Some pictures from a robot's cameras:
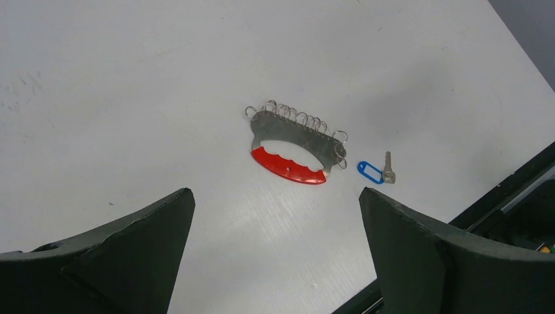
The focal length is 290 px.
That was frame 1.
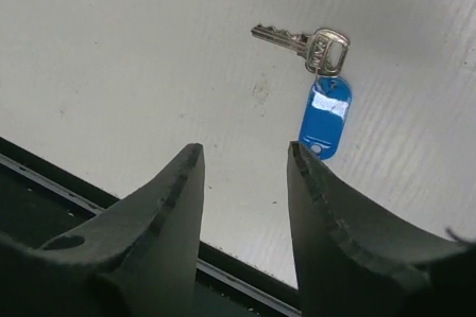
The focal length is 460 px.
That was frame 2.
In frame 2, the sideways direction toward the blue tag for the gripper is right.
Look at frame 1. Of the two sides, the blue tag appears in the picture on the right.
